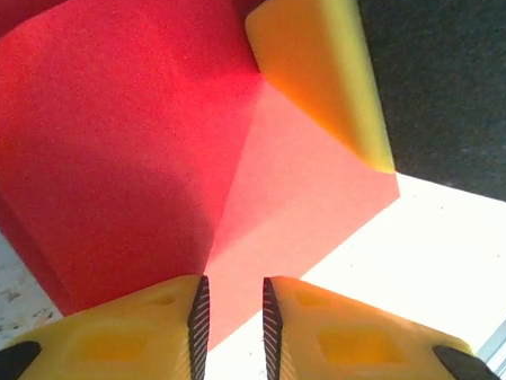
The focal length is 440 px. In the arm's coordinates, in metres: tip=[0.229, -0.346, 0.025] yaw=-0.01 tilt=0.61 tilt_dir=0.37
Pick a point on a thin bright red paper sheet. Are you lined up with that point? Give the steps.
Thin bright red paper sheet: at (118, 125)
Going straight down, the gripper lands at: (204, 267)
Error right in the image ~ -0.018 m
Error up in the image ~ 0.037 m
Image right, in the arm's axes = (cos(yaw), sin(yaw)) = (cos(-0.01), sin(-0.01)) = (1.000, -0.010)
Image up, in the arm's axes = (-sin(yaw), cos(yaw)) = (0.010, 1.000)
Move = error right * image right + error up * image up = -0.018 * (1.000, -0.010) + 0.037 * (0.010, 1.000) = (-0.018, 0.037) m
Target = tip + move = (0.229, -0.346) + (-0.018, 0.037) = (0.211, -0.309) m
Length of the move = sqrt((-0.018)**2 + 0.037**2) = 0.041 m
Lined up (within 0.02 m)? 0.041 >= 0.02, so no
